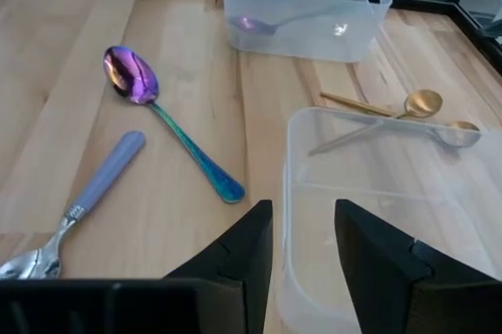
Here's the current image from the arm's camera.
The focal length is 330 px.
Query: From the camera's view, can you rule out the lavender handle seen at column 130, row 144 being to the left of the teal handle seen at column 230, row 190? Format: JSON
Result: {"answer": "no"}
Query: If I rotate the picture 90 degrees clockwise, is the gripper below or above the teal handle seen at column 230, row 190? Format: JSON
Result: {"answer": "below"}
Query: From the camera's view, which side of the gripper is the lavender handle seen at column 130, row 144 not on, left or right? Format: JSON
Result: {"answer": "right"}
